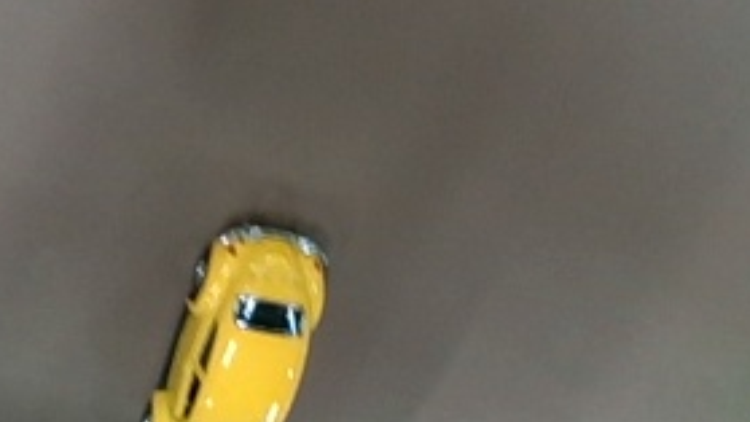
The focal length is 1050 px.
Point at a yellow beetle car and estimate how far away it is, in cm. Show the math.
Pixel: (213, 420)
Edges: (177, 336), (299, 379)
Size in the image = √((299 - 177)² + (379 - 336)²) = 129 px
Actual size ≈ 4.7 cm
Depth = focal length · actual size / size in the image = 1050 · 4.7 / 129 = 38.3 cm
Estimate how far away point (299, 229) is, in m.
0.388
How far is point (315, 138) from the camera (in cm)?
37.5
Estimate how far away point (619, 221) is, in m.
0.417
